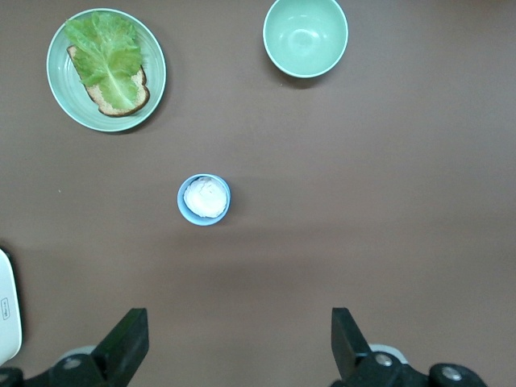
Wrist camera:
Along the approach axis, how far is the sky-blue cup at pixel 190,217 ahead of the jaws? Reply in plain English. Roughly 36 cm.
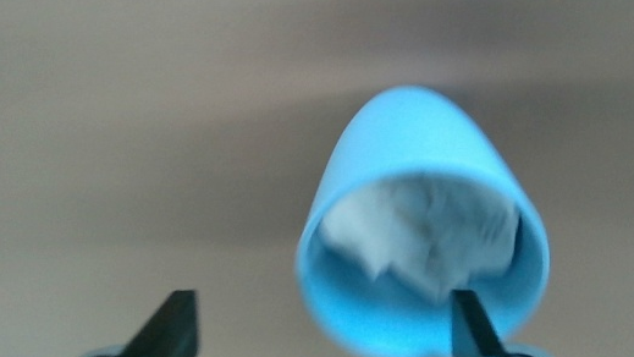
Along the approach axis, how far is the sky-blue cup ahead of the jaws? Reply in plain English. Roughly 3 cm.
